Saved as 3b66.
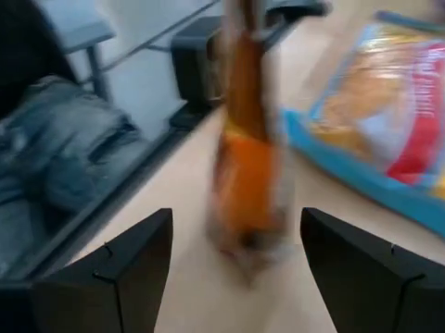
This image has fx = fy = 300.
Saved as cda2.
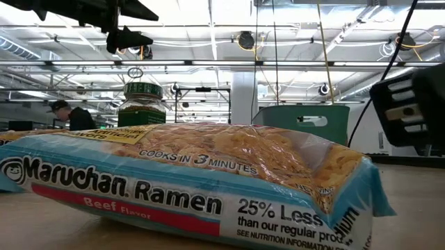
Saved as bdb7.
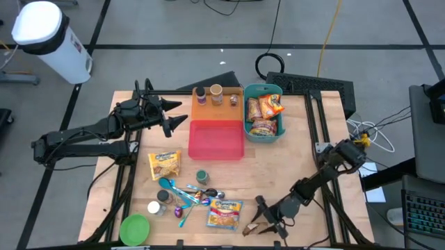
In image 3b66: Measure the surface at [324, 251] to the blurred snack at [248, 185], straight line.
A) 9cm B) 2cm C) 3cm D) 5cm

C

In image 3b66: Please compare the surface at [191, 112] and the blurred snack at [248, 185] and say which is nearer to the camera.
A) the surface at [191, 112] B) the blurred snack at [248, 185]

B

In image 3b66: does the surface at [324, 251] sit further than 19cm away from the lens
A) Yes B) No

B

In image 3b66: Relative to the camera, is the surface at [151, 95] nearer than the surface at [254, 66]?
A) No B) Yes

A

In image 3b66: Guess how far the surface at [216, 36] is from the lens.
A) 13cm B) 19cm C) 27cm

B

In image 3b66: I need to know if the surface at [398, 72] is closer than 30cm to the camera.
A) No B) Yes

B

